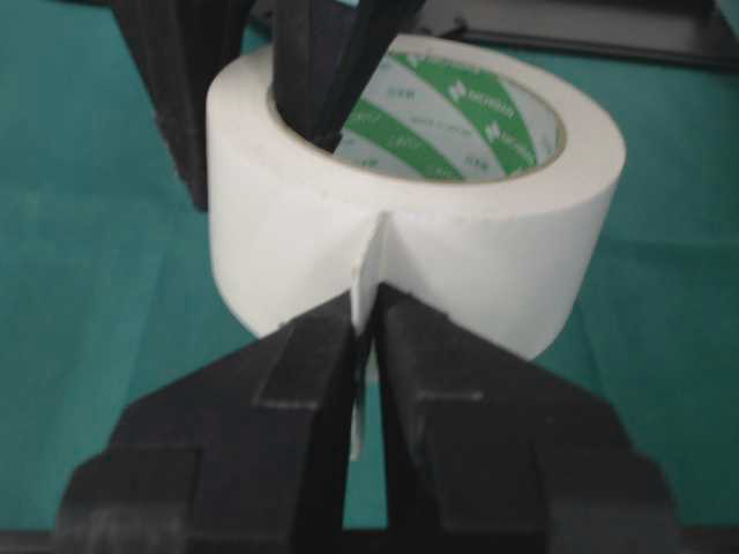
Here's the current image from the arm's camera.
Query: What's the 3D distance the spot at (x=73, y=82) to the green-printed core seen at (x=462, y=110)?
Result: 0.418 meters
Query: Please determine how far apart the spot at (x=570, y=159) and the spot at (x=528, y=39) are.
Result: 0.528 meters
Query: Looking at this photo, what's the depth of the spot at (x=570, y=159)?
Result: 0.177 meters
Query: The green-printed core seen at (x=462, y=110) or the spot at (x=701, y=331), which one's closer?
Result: the green-printed core seen at (x=462, y=110)
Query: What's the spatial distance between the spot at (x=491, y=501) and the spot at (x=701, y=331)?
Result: 0.401 meters
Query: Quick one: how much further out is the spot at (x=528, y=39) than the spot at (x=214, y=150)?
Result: 0.486 meters
